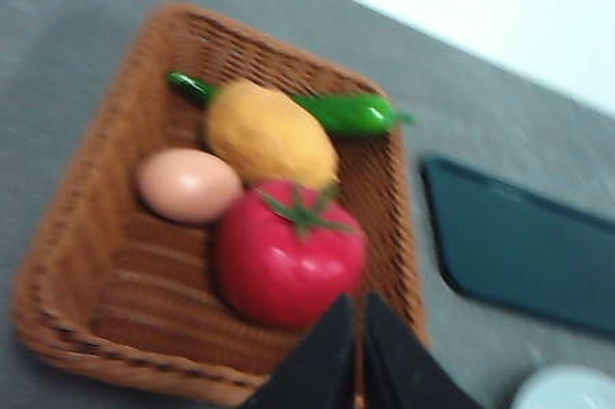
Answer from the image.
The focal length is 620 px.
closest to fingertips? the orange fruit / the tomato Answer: tomato
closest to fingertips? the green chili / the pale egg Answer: pale egg
